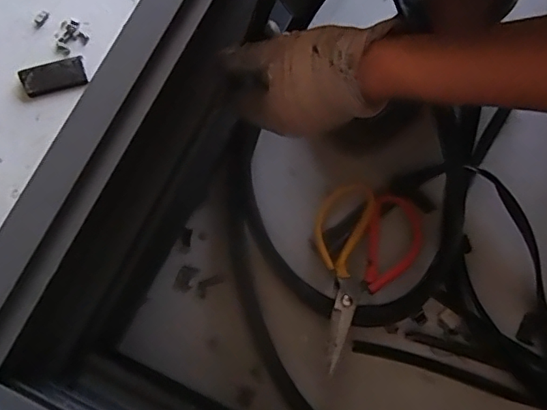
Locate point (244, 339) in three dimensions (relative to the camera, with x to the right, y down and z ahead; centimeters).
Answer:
(-2.9, 13.3, 51.0)

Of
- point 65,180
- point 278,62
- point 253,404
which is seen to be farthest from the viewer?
point 253,404

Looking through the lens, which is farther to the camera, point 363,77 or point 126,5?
point 126,5

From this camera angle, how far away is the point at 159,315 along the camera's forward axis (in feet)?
1.64

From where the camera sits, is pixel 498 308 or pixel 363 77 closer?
pixel 363 77

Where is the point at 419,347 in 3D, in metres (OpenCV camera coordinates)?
(0.140, 0.137, 0.498)

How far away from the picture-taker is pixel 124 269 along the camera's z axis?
0.36 metres

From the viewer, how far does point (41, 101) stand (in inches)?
21.87

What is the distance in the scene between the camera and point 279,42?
0.35m

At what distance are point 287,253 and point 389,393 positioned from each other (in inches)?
6.48

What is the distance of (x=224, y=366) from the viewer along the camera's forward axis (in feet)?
1.64

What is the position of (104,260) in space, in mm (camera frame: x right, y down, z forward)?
(-116, 38, 355)

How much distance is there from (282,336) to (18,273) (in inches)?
11.21

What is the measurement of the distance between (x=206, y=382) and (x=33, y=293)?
0.24 meters

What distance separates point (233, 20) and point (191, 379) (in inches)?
12.76

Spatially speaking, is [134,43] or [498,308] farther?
[498,308]

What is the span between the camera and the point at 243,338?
20.08 inches

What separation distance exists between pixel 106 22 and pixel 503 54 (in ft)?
1.45

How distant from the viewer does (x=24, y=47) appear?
1.871 feet

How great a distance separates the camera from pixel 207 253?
52.4 cm

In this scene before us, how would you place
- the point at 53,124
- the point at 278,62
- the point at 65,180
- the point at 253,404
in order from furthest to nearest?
1. the point at 53,124
2. the point at 253,404
3. the point at 278,62
4. the point at 65,180

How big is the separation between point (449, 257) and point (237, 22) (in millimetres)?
294

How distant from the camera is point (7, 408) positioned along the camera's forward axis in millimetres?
281
